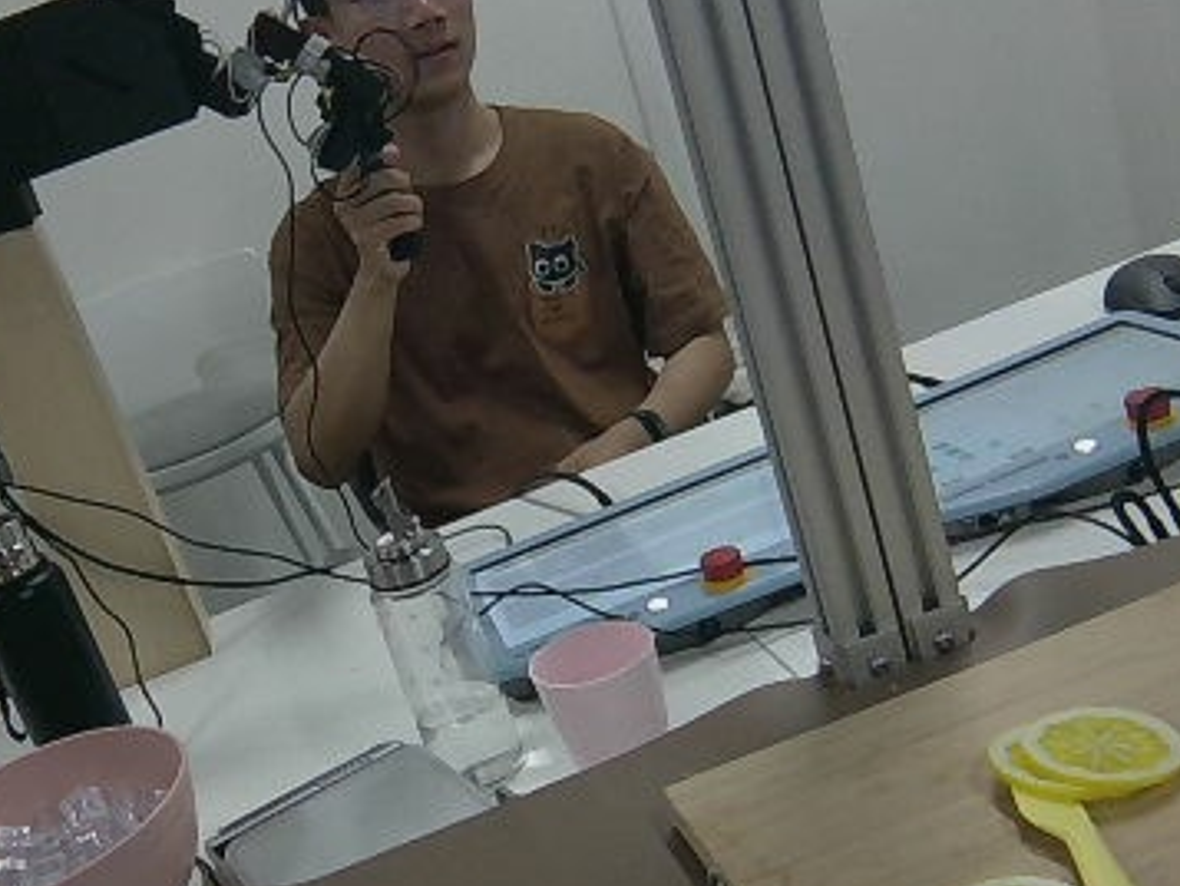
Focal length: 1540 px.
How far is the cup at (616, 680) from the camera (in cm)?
89.3
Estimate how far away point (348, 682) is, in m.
1.179
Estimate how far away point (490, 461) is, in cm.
169.3
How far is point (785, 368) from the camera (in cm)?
67.5
